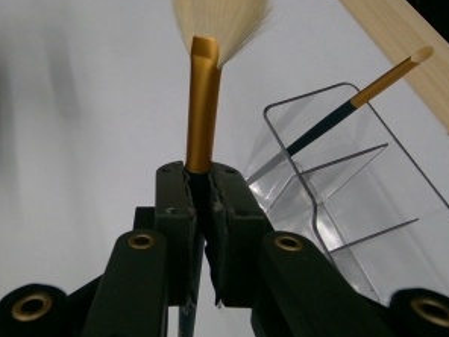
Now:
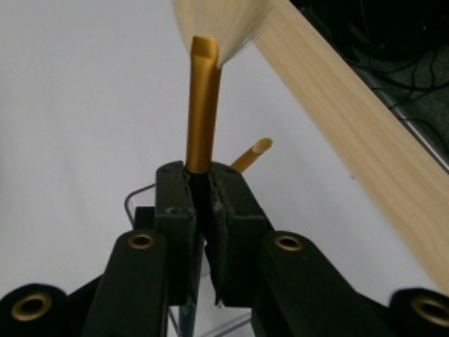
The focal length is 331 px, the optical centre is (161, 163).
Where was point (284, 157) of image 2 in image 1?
[376, 110]
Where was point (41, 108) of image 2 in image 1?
[128, 53]
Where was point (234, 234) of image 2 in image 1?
on the gripper
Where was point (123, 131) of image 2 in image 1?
hidden
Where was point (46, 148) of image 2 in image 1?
[135, 89]
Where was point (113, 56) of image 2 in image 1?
hidden
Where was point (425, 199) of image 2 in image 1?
out of view
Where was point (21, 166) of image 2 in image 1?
[112, 104]
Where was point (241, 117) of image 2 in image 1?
[330, 71]
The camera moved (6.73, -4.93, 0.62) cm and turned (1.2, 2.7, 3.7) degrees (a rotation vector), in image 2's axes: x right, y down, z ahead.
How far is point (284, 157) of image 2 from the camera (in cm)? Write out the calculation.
Same point in image 1: (376, 110)
Lens distortion: small
Without the rotation = (376, 110) rotated by (-1.2, -2.7, -3.7) degrees = (350, 106)
Shift in x = 350 - 284 = 66 px
Pixels from centre = 350 - 161 = 189 px
Depth = (focal length * move right - pixels from centre * move ahead) / shift = (331 * 6.73 - 189 * 0.62) / 66 = (2227.63 - 117.18) / 66 = 2110.45 / 66 = 32.0 cm
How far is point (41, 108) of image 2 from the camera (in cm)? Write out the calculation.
Same point in image 1: (128, 53)
Lens distortion: small
Without the rotation = (128, 53) rotated by (-1.2, -2.7, -3.7) degrees = (106, 63)
Shift in x = 106 - 41 = 65 px
Pixels from centre = 106 - 161 = -55 px
Depth = (focal length * move right - pixels from centre * move ahead) / shift = (331 * 6.73 - (-55) * 0.62) / 65 = (2227.63 - (-34.1)) / 65 = 2261.73 / 65 = 34.8 cm
